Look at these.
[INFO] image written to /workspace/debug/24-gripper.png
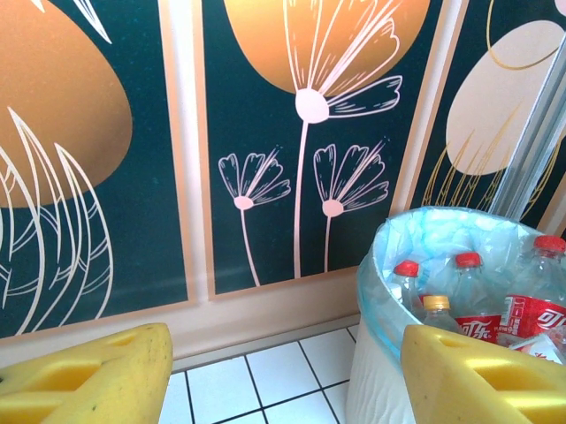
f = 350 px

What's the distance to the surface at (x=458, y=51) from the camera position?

Roughly 49.2 centimetres

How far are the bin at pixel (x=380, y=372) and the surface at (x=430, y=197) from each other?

Roughly 36.8 centimetres

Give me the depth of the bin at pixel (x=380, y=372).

Roughly 36.2 centimetres

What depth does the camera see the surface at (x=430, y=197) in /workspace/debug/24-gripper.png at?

Roughly 62.7 centimetres

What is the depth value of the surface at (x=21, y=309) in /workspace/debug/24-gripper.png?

Roughly 45.9 centimetres

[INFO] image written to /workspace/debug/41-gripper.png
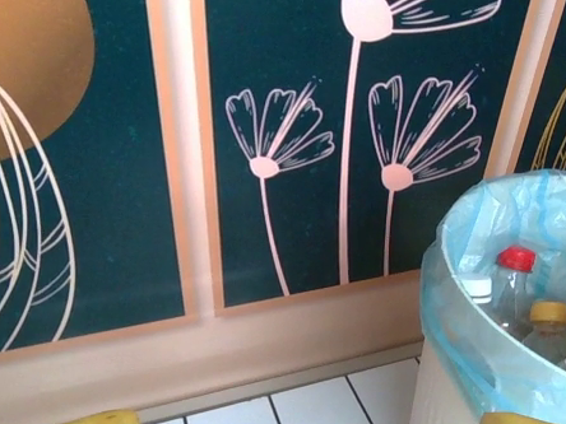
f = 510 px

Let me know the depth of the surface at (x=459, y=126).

Roughly 53.0 centimetres

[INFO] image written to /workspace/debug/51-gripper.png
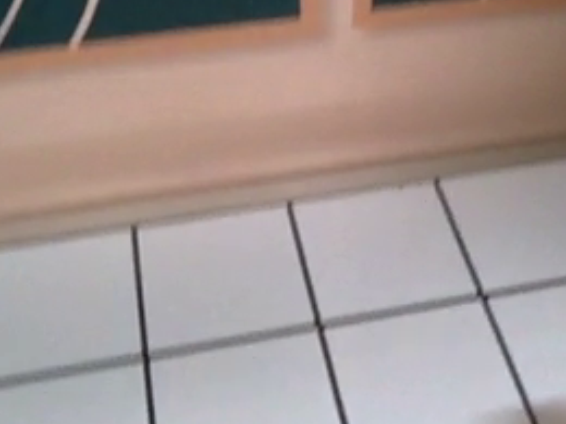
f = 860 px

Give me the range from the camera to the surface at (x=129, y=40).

Roughly 50.4 centimetres

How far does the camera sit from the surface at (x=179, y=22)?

Roughly 50.1 centimetres

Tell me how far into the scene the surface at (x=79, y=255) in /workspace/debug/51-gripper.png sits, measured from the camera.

Roughly 54.3 centimetres

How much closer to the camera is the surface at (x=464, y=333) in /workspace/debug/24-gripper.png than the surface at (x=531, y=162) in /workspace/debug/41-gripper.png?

16.3 centimetres

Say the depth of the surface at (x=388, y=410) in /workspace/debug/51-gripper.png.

Roughly 46.2 centimetres

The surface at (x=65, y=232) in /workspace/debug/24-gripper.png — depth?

Roughly 42.7 centimetres

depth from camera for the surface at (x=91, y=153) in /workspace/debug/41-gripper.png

Roughly 42.7 centimetres

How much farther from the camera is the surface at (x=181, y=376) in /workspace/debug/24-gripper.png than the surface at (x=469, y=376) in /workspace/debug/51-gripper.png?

8.6 centimetres

